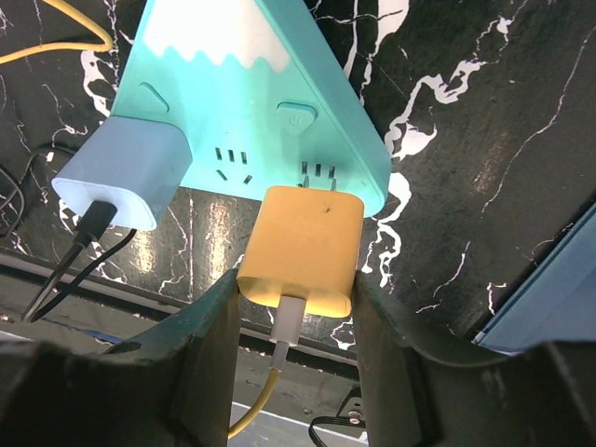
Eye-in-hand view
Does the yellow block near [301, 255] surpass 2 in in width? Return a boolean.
false
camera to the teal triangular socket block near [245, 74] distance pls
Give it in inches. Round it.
I'd estimate 5 in.
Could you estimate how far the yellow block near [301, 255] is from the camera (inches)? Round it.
Approximately 5 in.
